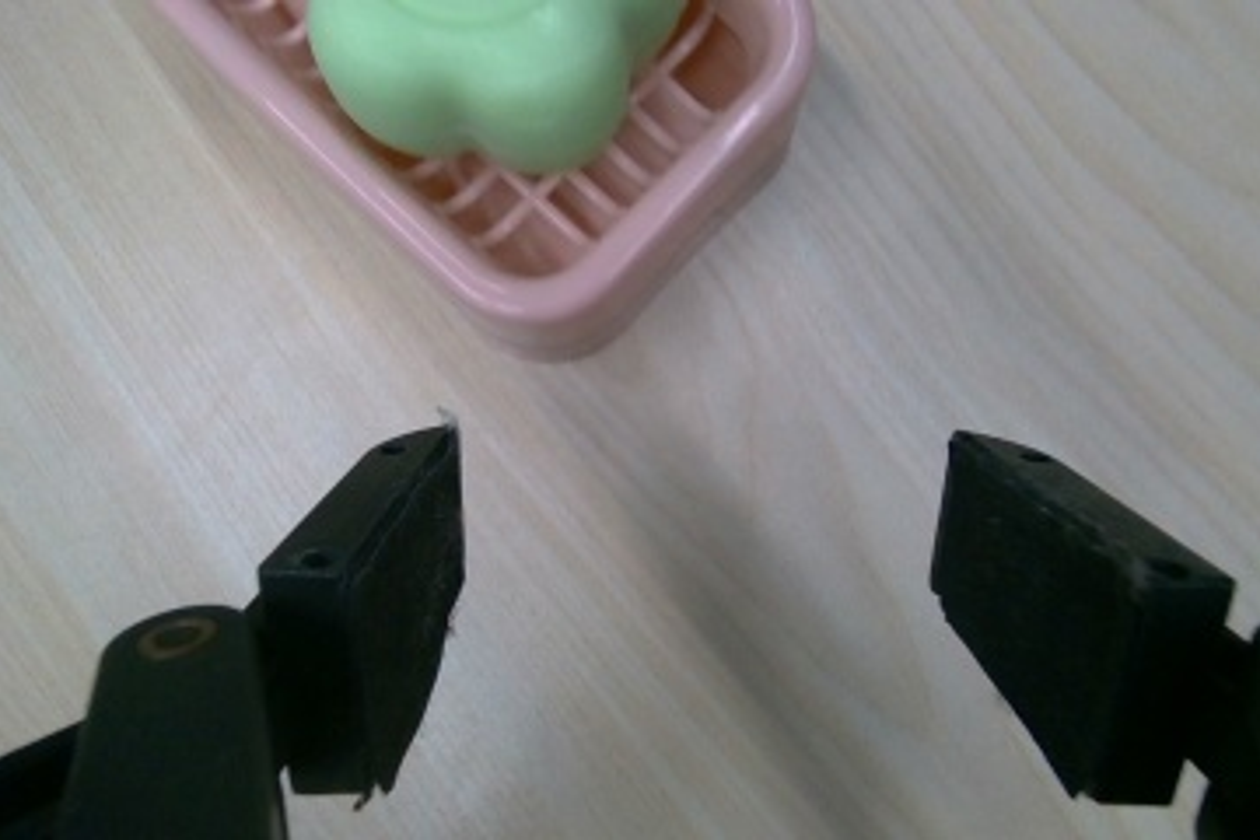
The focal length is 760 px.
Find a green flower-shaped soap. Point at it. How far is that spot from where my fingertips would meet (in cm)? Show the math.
Where the fingertips would meet: pixel (685, 463), depth ≈ 11.2 cm
Green flower-shaped soap: pixel (495, 78), depth ≈ 11.6 cm
Forward = object depth − fingertip depth = 11.6 − 11.2 = 0.4 cm
Right of the fingertips ≈ -2.9 cm
Down from the fingertips ≈ -5.9 cm
Total distance = √(forward² + right² + down²) = √(0.4² + (-2.9)² + (-5.9)²) = 6.6 cm
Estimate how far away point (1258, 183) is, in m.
0.16
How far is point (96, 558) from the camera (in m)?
0.16
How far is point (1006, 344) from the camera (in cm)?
16.3
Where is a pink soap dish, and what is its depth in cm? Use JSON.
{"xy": [551, 250], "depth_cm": 15.8}
